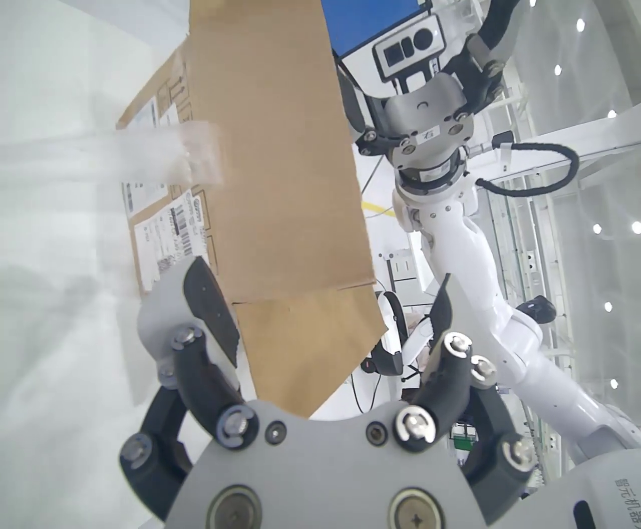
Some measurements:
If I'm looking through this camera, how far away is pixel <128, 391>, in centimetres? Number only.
24.3
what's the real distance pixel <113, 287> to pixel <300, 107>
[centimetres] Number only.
26.5
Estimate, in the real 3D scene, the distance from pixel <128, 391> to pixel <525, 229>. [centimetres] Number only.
985.4
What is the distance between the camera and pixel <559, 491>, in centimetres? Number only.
28.2
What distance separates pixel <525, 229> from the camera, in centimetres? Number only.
745.9
